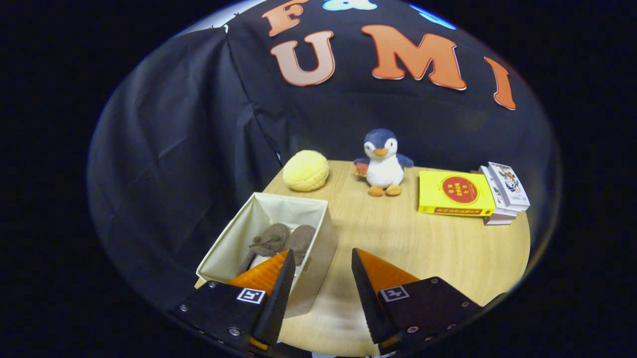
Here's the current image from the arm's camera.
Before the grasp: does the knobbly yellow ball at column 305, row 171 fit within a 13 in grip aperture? Yes.
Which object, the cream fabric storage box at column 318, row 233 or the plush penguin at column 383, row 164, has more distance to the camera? It's the plush penguin.
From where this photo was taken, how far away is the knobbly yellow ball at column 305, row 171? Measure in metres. The depth is 0.530 m.
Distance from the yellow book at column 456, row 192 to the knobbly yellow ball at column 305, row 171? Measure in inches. roughly 19.5 in
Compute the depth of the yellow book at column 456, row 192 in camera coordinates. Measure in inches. About 14.9 in.
